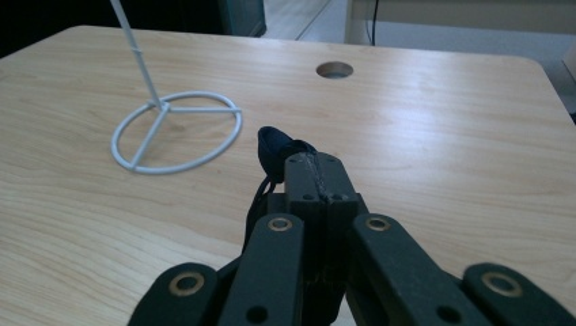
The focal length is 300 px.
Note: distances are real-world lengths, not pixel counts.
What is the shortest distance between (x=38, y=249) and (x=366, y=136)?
0.956ft

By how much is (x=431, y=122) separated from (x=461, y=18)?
128.8 cm

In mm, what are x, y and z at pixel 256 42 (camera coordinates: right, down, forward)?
(-50, -193, 475)

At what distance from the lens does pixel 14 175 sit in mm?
284

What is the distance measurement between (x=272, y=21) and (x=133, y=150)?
232.9 centimetres

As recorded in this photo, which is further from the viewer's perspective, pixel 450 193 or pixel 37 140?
pixel 37 140

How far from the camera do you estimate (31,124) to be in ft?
1.14

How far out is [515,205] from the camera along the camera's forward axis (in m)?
0.22

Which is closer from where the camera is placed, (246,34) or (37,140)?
(37,140)

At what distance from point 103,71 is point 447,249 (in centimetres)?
48.9

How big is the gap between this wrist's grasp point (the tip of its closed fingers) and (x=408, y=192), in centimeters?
15.8

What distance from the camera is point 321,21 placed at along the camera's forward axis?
7.448 ft

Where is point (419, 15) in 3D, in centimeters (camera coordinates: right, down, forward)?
(58.6, -65.4, 130.4)

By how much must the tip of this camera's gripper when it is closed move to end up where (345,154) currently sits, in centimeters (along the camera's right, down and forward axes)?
(4.6, -1.5, 16.4)

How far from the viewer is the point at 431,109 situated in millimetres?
317

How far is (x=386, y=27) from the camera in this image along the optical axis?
2.13m

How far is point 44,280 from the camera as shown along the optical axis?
0.20m

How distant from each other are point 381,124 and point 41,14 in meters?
1.36

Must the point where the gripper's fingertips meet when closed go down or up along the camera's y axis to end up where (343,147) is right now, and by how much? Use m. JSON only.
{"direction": "up", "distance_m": 0.021}

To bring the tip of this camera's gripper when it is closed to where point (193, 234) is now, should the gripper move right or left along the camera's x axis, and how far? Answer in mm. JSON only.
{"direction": "left", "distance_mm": 80}

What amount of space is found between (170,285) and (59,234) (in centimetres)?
24.0

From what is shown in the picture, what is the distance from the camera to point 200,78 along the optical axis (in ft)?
1.31

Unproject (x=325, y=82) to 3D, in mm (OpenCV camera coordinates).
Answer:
(48, -101, 371)

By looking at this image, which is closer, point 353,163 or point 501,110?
point 353,163

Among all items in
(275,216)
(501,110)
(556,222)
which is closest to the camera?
(275,216)

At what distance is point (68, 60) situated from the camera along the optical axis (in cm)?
47.1

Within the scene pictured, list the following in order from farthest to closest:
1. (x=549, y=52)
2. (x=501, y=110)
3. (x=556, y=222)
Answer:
(x=549, y=52) → (x=501, y=110) → (x=556, y=222)
